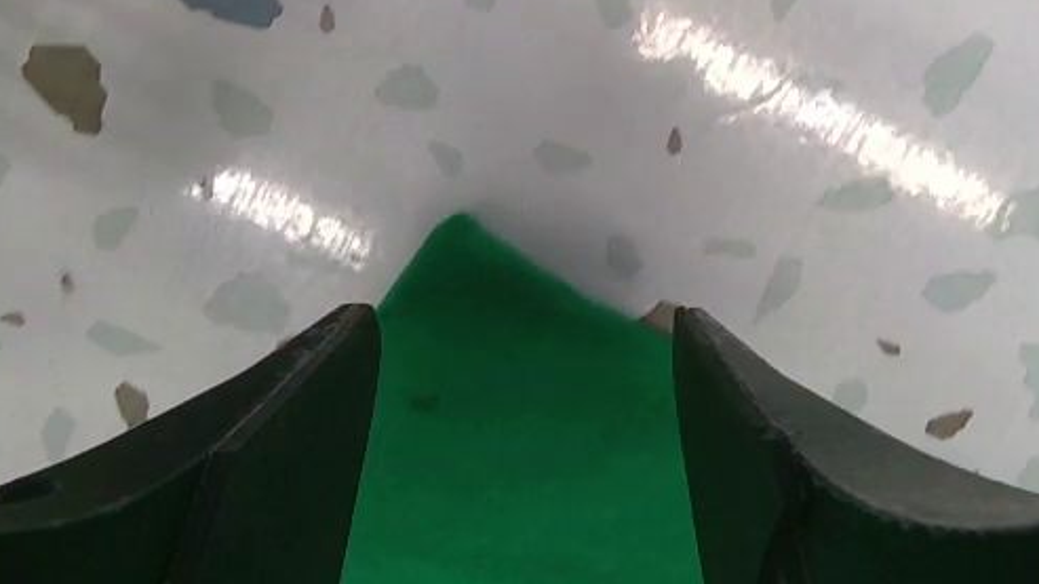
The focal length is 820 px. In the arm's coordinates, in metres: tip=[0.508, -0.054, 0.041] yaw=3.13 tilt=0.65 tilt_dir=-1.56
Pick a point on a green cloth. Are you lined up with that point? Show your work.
Green cloth: at (523, 555)
Spot straight below the gripper: (529, 282)
Gap right in the image ≈ -0.002 m
Gap up in the image ≈ -0.065 m
Image right, in the arm's axes = (cos(yaw), sin(yaw)) = (cos(3.13), sin(3.13)) = (-1.000, 0.012)
Image up, in the arm's axes = (-sin(yaw), cos(yaw)) = (-0.012, -1.000)
Move = gap right × image right + gap up × image up = -0.002 × (-1.000, 0.012) + (-0.065) × (-0.012, -1.000) = (0.003, 0.065) m
Goal = tip + move = (0.508, -0.054) + (0.003, 0.065) = (0.511, 0.011) m
Length of the move = √(0.003² + 0.065²) = 0.065 m
Lined up (within 0.02 m)? 0.065 ≥ 0.02, so no
